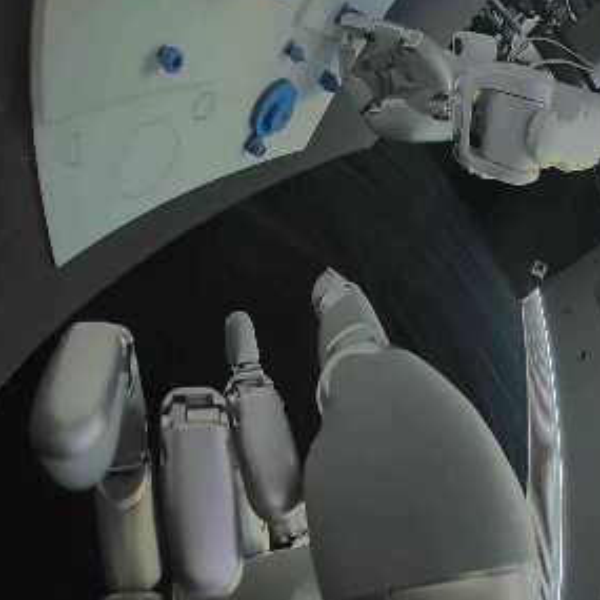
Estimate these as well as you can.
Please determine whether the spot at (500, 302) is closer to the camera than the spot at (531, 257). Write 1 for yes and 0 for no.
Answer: 1
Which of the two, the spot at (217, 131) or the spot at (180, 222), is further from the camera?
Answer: The spot at (180, 222).
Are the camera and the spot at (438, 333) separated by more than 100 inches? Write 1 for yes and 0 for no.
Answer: 0
